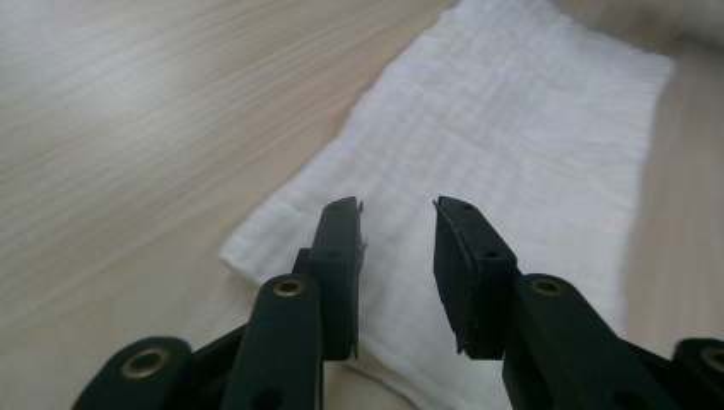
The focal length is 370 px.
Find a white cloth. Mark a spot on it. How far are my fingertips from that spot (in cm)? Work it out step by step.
Where the fingertips would meet: at (393, 229), depth ≈ 11.4 cm
White cloth: at (501, 118), depth ≈ 20.8 cm
Ahead = object depth − fingertip depth = 20.8 − 11.4 = 9.4 cm
Right of the fingertips ≈ 6.9 cm
Down from the fingertips ≈ -5.6 cm
Total distance = √(ahead² + right² + down²) = √(9.4² + 6.9² + (-5.6)²) = 12.9 cm
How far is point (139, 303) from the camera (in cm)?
12.5
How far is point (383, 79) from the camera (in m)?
0.21
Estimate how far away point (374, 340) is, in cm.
13.0
